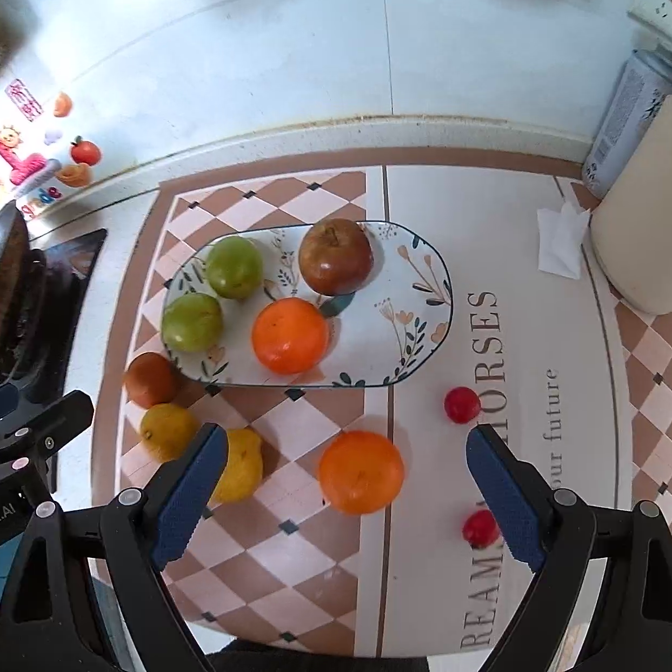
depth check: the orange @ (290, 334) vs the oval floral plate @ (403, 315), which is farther The oval floral plate.
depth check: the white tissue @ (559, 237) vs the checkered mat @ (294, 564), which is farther The white tissue.
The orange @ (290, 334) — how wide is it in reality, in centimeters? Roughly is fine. Something like 6 cm.
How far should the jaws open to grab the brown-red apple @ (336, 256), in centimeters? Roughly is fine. Something like 6 cm.
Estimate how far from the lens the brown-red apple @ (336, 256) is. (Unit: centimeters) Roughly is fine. The depth is 26 cm.
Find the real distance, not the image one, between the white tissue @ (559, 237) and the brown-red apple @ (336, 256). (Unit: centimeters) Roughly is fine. Straight line: 24 cm.
